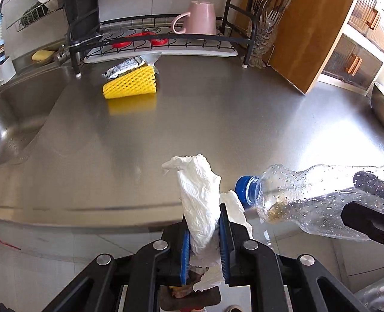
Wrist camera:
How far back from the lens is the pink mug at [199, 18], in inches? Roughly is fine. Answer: 14
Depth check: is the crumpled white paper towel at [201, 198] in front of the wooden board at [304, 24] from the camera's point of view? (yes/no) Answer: yes
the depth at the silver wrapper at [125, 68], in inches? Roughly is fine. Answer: 11
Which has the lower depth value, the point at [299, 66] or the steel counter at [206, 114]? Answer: steel counter at [206, 114]
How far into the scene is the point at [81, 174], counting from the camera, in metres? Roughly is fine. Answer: 0.20
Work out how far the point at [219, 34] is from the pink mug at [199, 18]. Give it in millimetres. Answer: 107
